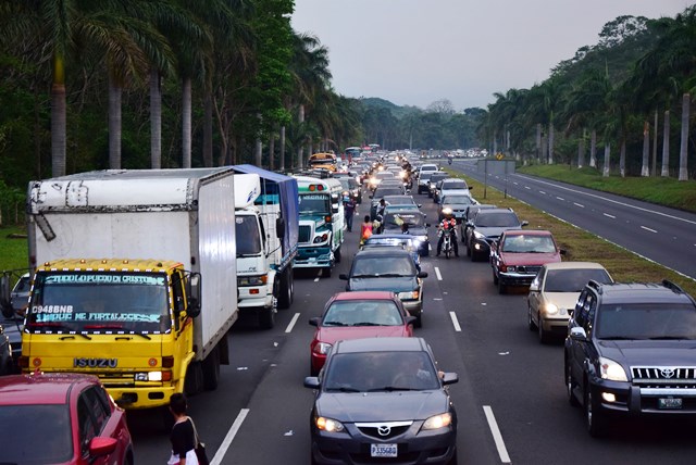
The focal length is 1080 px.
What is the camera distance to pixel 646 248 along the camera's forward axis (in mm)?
42531

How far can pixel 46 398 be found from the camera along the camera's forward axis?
9.83 metres

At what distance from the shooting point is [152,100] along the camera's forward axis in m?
42.8

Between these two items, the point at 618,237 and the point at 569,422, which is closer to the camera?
the point at 569,422

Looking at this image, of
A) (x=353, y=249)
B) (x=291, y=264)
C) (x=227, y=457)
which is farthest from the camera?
(x=353, y=249)

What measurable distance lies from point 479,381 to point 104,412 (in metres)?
8.89

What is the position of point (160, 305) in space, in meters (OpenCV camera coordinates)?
(-2.52, 0.98, 14.42)

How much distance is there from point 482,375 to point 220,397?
184 inches

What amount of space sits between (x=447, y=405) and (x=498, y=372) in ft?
22.8

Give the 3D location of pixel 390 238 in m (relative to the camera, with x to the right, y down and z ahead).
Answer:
(1.34, 0.19, 33.59)

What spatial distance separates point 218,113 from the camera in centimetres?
6425

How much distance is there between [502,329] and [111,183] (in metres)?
11.6

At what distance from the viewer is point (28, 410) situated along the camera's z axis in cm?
967

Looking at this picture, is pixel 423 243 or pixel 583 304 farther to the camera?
pixel 423 243

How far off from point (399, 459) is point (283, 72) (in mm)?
56310

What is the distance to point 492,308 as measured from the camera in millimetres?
27797

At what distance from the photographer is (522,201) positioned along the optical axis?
7500 centimetres

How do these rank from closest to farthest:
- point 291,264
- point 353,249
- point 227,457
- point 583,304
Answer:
point 227,457, point 583,304, point 291,264, point 353,249

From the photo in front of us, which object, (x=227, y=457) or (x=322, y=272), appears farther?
(x=322, y=272)

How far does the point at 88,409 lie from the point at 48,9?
22.8m

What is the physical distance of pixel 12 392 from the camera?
9953 millimetres

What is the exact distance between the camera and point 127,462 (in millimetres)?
11188

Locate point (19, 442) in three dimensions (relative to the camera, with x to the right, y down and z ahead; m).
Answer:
(-2.84, 1.82, 9.29)
